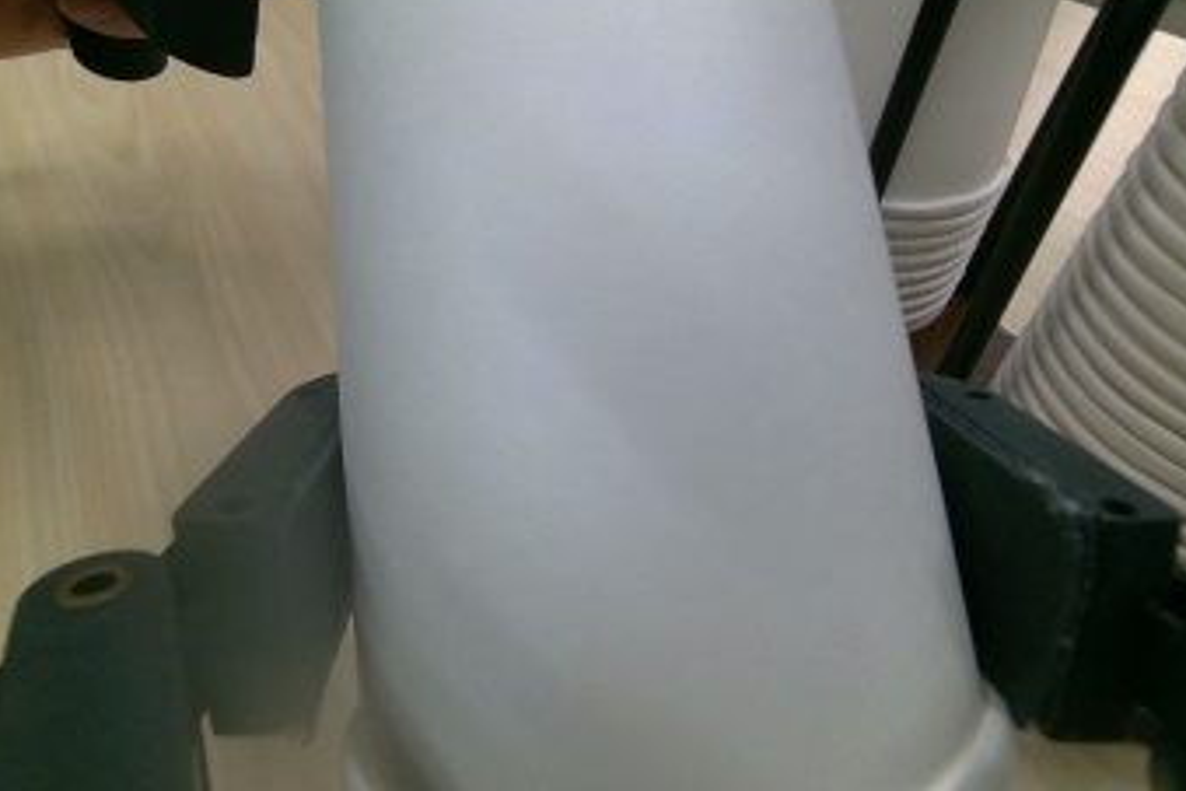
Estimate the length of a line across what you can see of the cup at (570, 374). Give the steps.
Physical size ≈ 5.5 cm
Edge pixels: (339, 383), (913, 361)
Size in the image = √((913 − 339)² + (383 − 361)²) = 574 px
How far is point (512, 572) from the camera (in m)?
0.062
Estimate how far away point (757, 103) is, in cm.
6.5
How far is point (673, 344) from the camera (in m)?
0.062
